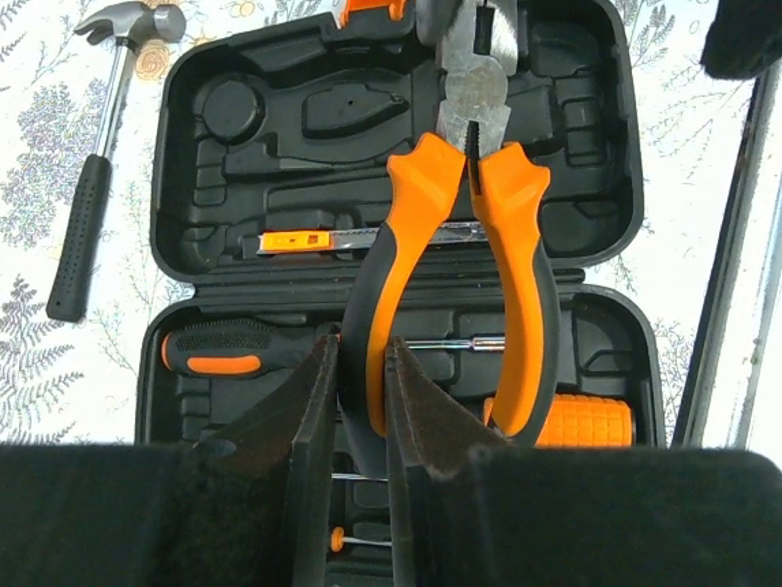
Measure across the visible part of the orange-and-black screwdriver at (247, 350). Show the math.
Real size ≈ 2.9 cm
Edge pixels: (247, 318), (247, 374)
Apparent size = 374 - 318 = 56 px
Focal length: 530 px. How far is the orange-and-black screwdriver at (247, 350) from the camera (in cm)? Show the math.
Depth = focal length · real size / apparent size = 530 · 2.9 / 56 = 27.4 cm
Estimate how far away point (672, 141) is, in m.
0.269
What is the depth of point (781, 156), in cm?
25.6
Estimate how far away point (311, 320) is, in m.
0.273
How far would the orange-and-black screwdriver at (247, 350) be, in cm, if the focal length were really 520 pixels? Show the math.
Depth = focal length · real size / apparent size = 520 · 2.9 / 56 = 26.9 cm
